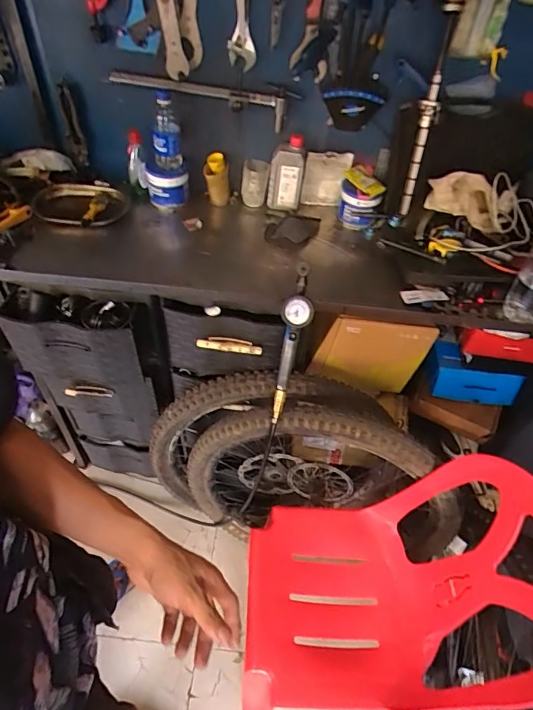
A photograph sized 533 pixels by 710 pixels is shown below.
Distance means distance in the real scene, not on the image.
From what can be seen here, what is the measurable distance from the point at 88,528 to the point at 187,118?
92.8cm

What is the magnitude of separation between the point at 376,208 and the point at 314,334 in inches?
13.35

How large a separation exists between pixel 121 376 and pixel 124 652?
30.21 inches

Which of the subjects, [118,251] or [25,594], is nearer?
[25,594]

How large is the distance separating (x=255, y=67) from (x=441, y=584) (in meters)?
1.149

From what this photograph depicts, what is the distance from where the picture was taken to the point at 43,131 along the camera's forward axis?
1068 mm

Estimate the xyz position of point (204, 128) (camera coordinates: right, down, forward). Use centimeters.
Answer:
(-14.6, -53.3, 104.6)

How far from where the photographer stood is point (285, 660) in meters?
0.863

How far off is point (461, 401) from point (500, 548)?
477 millimetres

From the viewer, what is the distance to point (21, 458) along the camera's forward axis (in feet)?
1.511

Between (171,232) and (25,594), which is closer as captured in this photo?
(25,594)

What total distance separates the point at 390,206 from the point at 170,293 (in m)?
0.603

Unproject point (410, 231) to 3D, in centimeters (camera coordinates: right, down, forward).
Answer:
(33.6, -28.9, 103.9)

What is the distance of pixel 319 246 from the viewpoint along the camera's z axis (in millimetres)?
1078

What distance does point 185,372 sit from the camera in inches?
42.36

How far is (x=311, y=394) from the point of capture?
995 millimetres

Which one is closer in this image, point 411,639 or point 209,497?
point 411,639

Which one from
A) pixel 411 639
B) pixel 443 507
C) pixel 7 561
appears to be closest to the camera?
pixel 7 561

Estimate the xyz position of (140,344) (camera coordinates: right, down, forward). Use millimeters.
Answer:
(-293, -24, 1040)

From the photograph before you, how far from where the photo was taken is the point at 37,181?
3.699 feet

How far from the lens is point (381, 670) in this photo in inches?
33.96

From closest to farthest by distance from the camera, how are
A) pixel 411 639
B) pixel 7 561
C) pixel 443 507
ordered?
pixel 7 561, pixel 411 639, pixel 443 507

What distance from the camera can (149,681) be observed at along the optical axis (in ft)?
3.768
